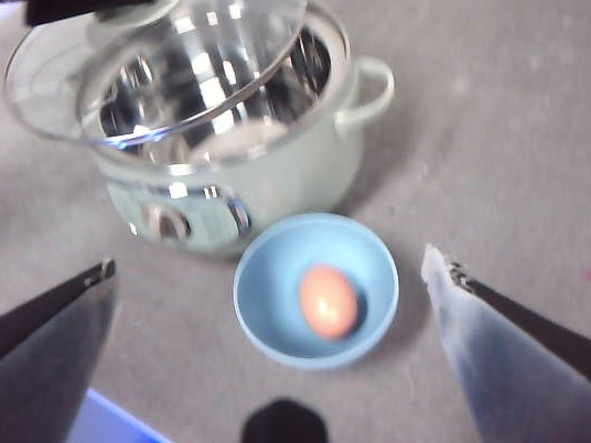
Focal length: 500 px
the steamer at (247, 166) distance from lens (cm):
35
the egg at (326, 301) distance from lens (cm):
37
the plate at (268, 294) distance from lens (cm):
40
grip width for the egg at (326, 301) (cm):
4
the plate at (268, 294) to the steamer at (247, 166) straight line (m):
0.11
